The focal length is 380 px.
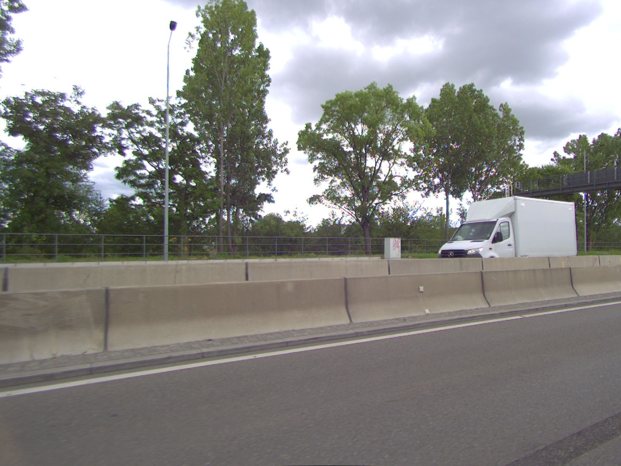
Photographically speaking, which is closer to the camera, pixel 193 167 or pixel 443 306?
pixel 443 306

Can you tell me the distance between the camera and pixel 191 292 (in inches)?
209

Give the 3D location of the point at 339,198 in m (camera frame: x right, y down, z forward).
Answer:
(2.96, -3.36, 38.54)

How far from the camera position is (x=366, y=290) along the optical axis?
6.66 m

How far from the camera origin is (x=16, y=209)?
22.0 m

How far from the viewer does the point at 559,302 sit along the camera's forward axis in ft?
27.4

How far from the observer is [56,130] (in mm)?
21717

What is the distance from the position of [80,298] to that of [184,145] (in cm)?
2124

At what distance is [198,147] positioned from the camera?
25.9 m

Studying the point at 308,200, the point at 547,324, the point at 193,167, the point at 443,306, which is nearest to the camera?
the point at 547,324

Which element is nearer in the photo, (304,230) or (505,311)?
(505,311)

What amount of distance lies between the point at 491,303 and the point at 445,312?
1675mm

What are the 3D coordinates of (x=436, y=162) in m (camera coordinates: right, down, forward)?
(13.42, -7.23, 40.11)

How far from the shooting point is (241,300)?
5.64m

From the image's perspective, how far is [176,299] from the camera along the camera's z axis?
5.23m

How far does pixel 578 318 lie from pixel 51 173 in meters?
25.1

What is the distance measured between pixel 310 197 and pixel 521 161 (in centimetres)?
2555

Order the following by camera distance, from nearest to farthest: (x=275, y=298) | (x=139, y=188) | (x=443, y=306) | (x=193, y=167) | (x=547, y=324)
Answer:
(x=275, y=298) < (x=547, y=324) < (x=443, y=306) < (x=193, y=167) < (x=139, y=188)

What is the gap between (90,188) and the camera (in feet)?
94.0

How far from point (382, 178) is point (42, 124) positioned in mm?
25584

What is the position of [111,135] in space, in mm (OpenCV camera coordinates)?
(-12779, -6027, 25506)

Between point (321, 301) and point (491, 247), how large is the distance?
10.1 metres
